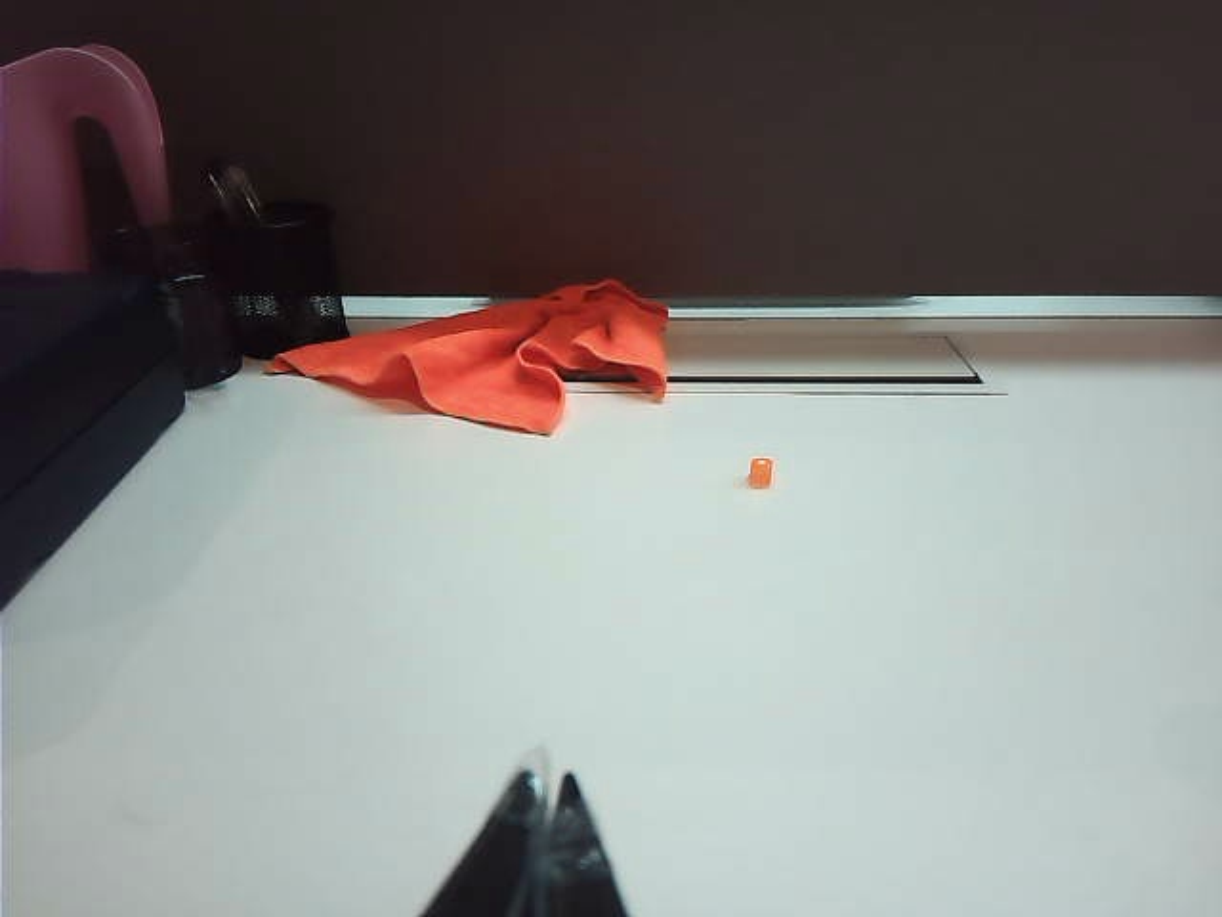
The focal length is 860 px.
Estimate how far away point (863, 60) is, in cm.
60.4
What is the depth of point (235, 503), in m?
0.461
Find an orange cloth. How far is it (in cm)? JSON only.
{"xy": [485, 363], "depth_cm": 59.4}
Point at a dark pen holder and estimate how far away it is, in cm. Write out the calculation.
Position in the image: (273, 262)
Endpoints: (267, 205), (288, 349)
Size in pixels = √((288 − 267)² + (349 − 205)²) = 146 px
Physical size ≈ 11.3 cm
Depth = focal length × physical size / size in pixels = 860 × 11.3 / 146 = 66.6 cm
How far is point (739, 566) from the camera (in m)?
0.405
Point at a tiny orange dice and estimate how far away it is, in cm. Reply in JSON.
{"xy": [760, 467], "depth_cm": 46.8}
